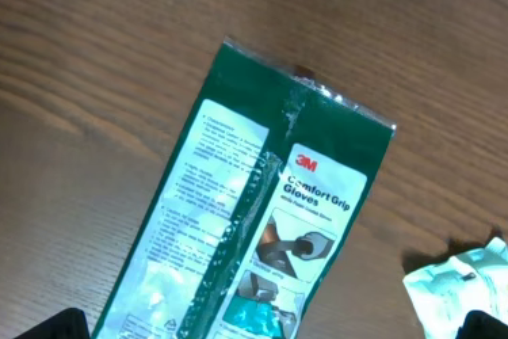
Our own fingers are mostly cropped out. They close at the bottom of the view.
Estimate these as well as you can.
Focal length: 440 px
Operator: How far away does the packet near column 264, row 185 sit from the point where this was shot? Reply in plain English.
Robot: Depth: 306 mm.
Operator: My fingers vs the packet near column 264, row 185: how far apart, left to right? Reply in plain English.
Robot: 3 mm to the left.
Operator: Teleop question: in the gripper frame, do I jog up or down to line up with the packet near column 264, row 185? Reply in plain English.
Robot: The gripper should go down.
